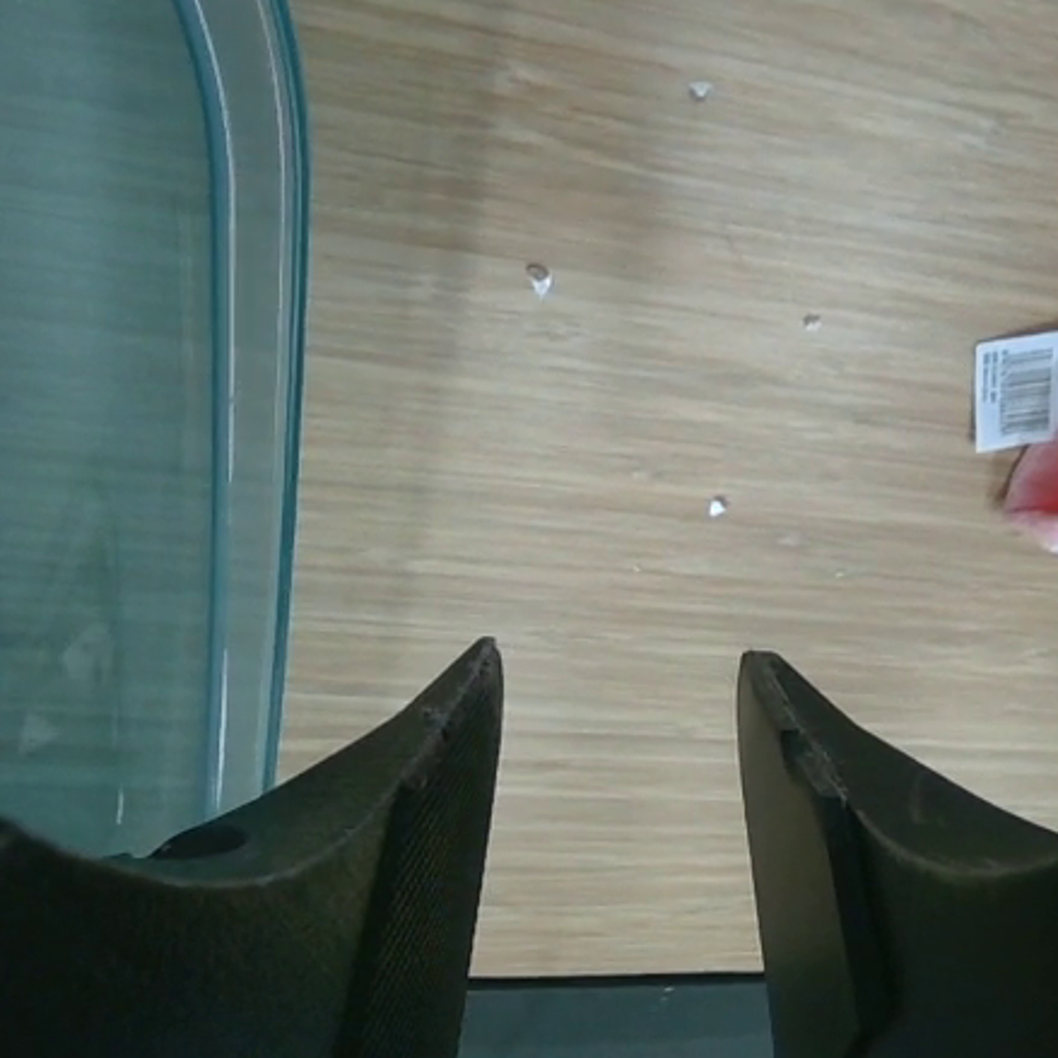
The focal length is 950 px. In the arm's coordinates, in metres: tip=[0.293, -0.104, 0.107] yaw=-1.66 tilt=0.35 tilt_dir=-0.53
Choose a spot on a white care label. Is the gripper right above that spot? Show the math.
White care label: at (1044, 389)
Where the gripper would land: (568, 411)
Gap right in the picture ~ 0.122 m
Gap up in the picture ~ 0.000 m
Picture right, in the arm's axes = (cos(yaw), sin(yaw)) = (cos(-1.66), sin(-1.66)) = (-0.089, -0.996)
Picture up, in the arm's axes = (-sin(yaw), cos(yaw)) = (0.996, -0.089)
Move = gap right * picture right + gap up * picture up = 0.122 * (-0.089, -0.996) + 0.000 * (0.996, -0.089) = (-0.011, -0.122) m
New position = tip + move = (0.293, -0.104) + (-0.011, -0.122) = (0.282, -0.226) m
Distance to move = sqrt((-0.011)**2 + (-0.122)**2) = 0.122 m
Lined up (within 0.02 m)? 0.122 >= 0.02, so no
